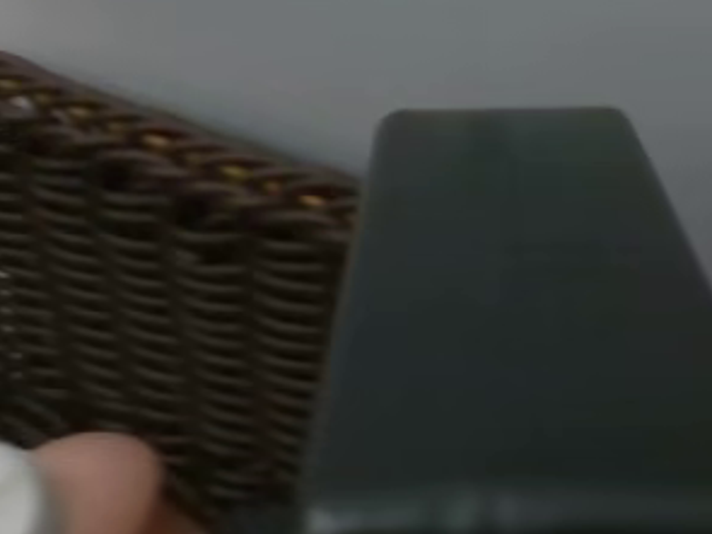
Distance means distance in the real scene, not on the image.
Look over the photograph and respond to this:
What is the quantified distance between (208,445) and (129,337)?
0.036m

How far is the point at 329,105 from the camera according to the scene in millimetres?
403

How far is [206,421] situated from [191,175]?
3.03 inches

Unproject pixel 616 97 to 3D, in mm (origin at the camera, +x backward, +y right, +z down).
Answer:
(-335, 60, -39)

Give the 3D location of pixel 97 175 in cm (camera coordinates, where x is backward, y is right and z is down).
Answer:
(-37.4, -6.4, -2.3)

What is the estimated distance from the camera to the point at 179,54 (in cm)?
42.8

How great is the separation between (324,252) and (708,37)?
0.100 metres

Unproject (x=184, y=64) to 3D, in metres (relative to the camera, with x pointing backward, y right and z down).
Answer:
(-0.430, -0.049, -0.059)

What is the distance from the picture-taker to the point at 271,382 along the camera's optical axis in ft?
1.239

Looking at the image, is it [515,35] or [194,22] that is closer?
[515,35]

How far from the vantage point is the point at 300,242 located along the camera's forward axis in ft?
1.133

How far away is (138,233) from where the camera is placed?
376 millimetres

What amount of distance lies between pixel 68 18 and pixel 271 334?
139 millimetres

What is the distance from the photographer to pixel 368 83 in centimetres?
38.7

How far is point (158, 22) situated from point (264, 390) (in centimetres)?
11.5

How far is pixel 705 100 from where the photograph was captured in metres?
0.319

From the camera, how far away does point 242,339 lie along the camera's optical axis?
0.375 meters

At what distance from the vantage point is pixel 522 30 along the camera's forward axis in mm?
338

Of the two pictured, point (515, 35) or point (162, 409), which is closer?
point (515, 35)

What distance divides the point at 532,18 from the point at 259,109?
11.3 centimetres
